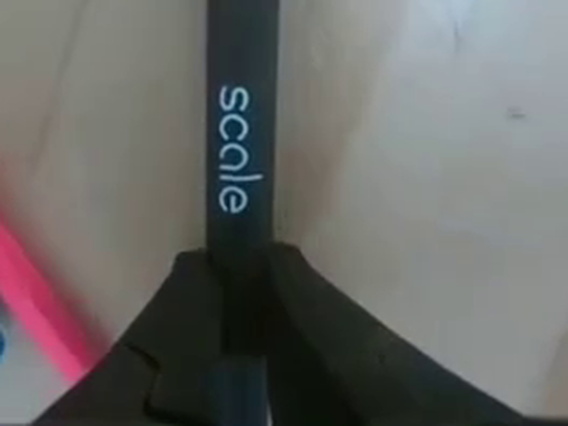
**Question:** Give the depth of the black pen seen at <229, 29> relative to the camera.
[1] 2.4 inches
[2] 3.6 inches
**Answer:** 2

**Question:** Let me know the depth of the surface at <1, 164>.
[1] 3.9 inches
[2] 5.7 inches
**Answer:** 1

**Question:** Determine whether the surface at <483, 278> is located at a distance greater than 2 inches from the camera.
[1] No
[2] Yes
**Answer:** 2

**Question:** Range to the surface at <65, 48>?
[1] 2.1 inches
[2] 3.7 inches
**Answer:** 2

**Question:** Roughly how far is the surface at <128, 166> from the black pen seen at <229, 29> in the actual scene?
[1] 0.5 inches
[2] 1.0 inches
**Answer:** 2

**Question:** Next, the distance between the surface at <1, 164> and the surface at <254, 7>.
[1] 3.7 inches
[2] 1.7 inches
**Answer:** 2

